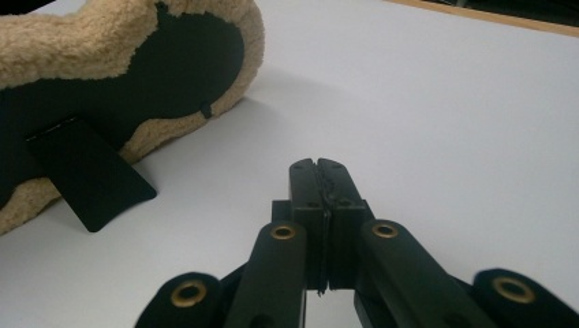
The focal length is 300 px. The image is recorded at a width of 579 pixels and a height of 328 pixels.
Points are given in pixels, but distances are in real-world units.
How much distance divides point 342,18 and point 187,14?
22.1 cm

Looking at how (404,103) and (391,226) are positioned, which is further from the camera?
(404,103)

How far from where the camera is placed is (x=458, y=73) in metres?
0.276

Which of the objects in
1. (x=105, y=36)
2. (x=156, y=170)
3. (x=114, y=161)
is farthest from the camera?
(x=156, y=170)

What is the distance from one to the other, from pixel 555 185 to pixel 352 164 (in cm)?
13.5

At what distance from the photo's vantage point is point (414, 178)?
21.2 cm

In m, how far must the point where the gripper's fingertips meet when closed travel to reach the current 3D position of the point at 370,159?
0.125

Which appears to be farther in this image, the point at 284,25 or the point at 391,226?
the point at 284,25

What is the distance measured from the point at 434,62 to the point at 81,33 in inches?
11.34

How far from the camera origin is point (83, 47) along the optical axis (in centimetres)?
16.5

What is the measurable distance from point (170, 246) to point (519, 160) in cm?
25.3

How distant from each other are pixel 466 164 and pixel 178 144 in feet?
0.743

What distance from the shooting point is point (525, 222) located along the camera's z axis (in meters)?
0.186

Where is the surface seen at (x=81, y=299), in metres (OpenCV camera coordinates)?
(-0.127, 0.083, 0.180)

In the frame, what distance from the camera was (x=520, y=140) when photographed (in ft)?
0.734

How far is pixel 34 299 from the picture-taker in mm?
182

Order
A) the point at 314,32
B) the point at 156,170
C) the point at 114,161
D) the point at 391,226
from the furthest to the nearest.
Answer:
1. the point at 314,32
2. the point at 156,170
3. the point at 114,161
4. the point at 391,226

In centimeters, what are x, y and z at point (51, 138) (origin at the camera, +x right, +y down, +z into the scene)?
(-15.1, -1.6, 18.8)

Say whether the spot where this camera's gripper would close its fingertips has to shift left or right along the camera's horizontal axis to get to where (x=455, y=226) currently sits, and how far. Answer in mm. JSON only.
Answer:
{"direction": "right", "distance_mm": 97}

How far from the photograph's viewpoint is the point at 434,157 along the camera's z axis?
0.221 m

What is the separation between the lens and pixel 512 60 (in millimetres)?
280

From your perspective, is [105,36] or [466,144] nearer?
[105,36]

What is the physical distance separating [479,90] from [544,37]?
11.5 cm

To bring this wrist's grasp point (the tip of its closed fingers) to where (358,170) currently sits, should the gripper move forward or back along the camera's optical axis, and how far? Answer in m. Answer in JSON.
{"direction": "forward", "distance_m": 0.107}

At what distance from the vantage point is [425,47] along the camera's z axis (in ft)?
0.996

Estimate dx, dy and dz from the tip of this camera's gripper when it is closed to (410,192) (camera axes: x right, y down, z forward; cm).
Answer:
(7.5, 1.3, 9.3)

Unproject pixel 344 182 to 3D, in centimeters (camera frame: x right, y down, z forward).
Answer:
(1.7, 0.6, 9.1)
